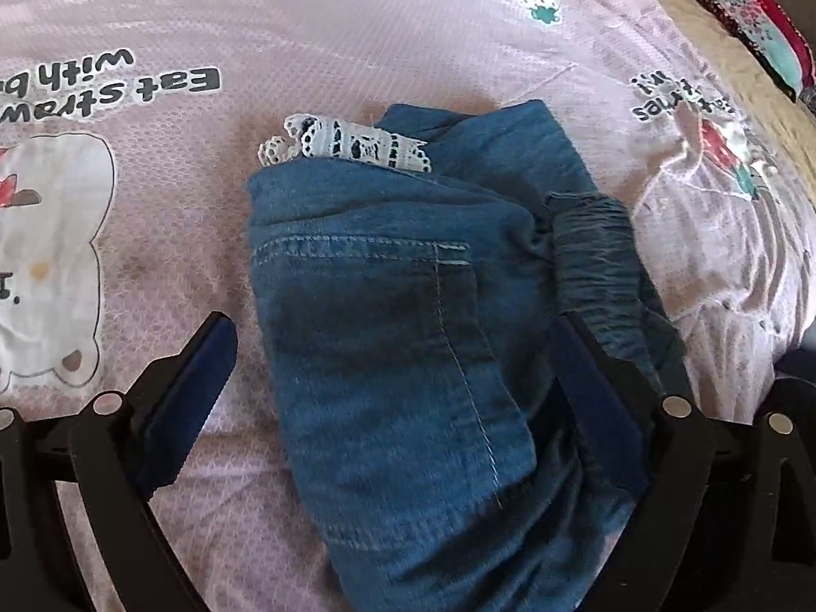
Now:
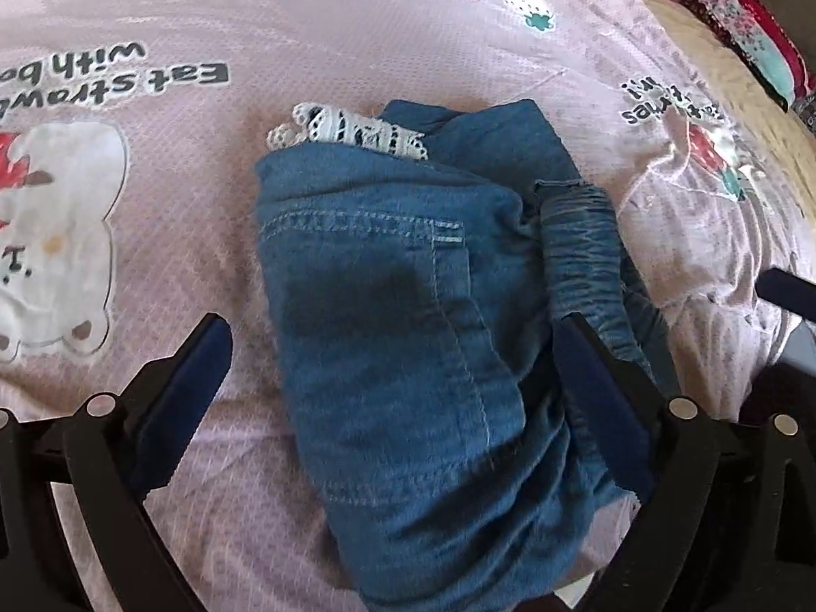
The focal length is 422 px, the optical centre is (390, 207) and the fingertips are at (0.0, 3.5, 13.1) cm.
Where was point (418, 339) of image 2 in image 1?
[422, 373]
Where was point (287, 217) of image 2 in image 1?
[279, 242]
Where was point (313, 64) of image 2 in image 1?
[309, 67]
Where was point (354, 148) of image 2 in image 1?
[351, 163]
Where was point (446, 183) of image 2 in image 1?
[451, 200]
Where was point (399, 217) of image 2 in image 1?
[400, 241]
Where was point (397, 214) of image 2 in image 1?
[397, 238]
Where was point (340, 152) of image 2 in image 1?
[337, 168]
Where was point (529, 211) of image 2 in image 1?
[541, 227]
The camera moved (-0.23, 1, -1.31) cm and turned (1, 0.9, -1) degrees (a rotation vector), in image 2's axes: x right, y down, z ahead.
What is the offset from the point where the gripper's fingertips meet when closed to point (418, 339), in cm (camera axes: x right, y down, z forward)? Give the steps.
Match in image 1: (422, 373)
Lens distortion: too large to triangulate
Depth: about 12.8 cm
Right of the camera = (x - centre x) * depth / focal length = (418 - 390) * 12.8 / 422 = 0.8 cm
Down from the camera = (y - centre y) * depth / focal length = (339 - 207) * 12.8 / 422 = 4.0 cm
Offset = (right, down, depth) - fingertips = (0.8, 4.0, 12.8) - (0.0, 3.5, 13.1) = (0.8, 0.5, -0.3) cm
Is that point where the fingertips would close? yes
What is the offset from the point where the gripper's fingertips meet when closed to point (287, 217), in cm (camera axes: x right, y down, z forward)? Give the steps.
Match in image 1: (279, 242)
Lens distortion: small
Corrected for the turn = (279, 242) rotated by (-1, -0.9, 1) degrees = (271, 248)
Disparity in y = 248 - 217 = 31 px
Pixels from centre = 248 - 207 = 41 px
Depth = (focal length * move down - pixels from centre * move ahead) / disparity = (422 * 1 - 41 * (-1.31)) / 31 = (422 - (-53.71)) / 31 = 475.71 / 31 = 15.3 cm
Right of the camera = (x - centre x) * depth / focal length = (287 - 390) * 15.3 / 422 = -3.7 cm
Down from the camera = (y - centre y) * depth / focal length = (217 - 207) * 15.3 / 422 = 0.4 cm
Offset = (right, down, depth) - fingertips = (-3.7, 0.4, 15.3) - (0.0, 3.5, 13.1) = (-3.7, -3.1, 2.2) cm
Is that point where the fingertips would close? no
